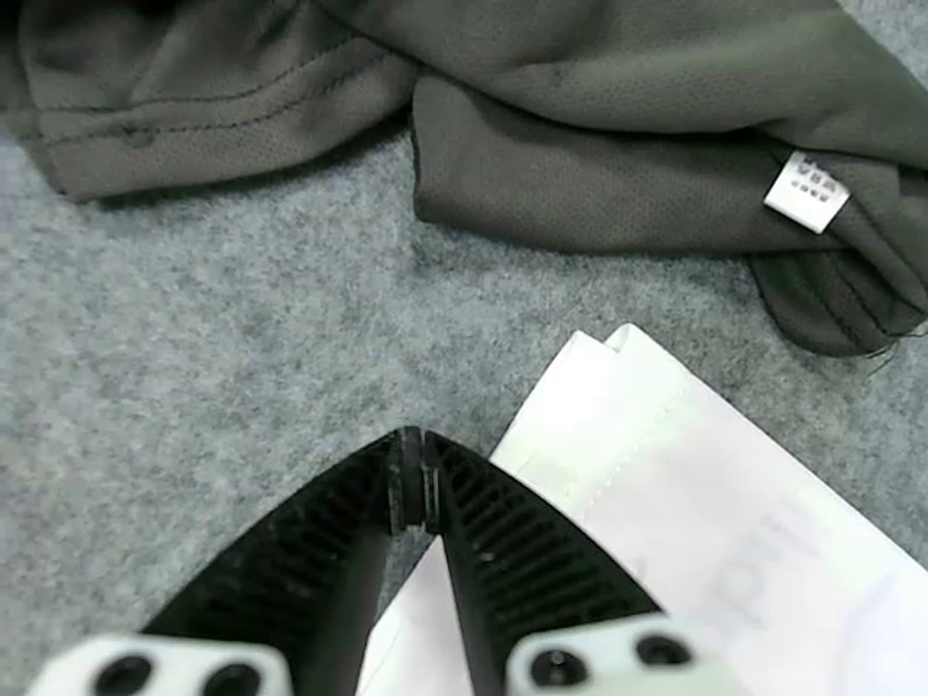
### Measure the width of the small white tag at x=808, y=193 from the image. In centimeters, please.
1.4 centimeters

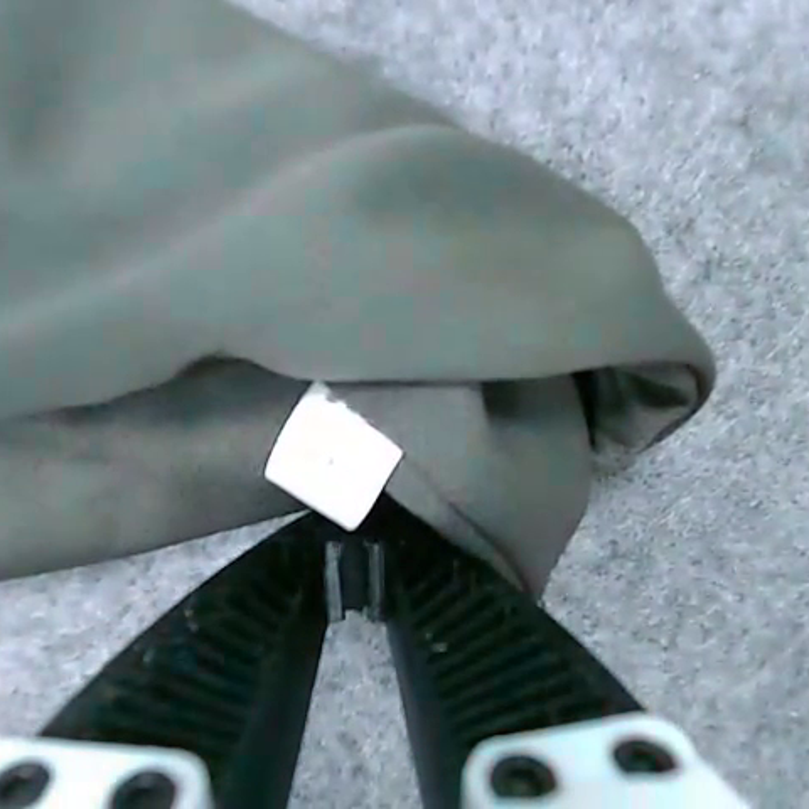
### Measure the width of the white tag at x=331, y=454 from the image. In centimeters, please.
2.1 centimeters

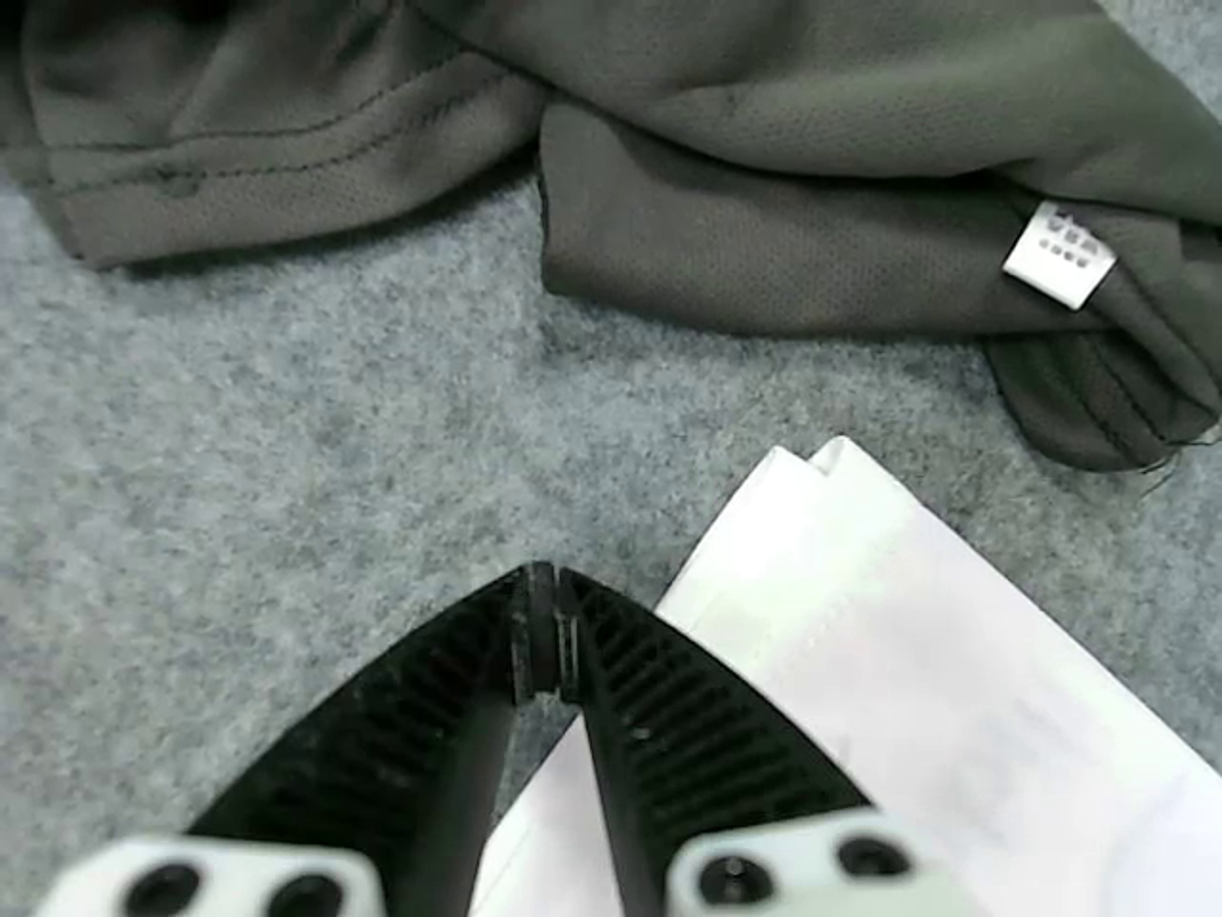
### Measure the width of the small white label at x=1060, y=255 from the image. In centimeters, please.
1.4 centimeters

